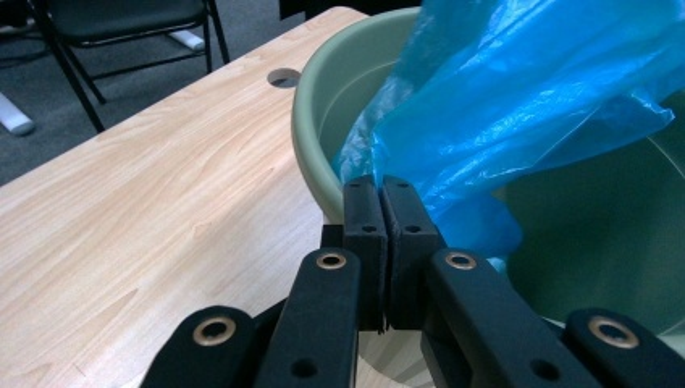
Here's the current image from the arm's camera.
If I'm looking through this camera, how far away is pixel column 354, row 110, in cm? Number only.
22.2

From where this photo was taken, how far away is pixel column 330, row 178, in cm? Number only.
11.8

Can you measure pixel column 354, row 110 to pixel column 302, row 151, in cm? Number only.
9.5

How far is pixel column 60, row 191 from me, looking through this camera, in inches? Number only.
13.8

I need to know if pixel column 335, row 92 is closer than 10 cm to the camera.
no

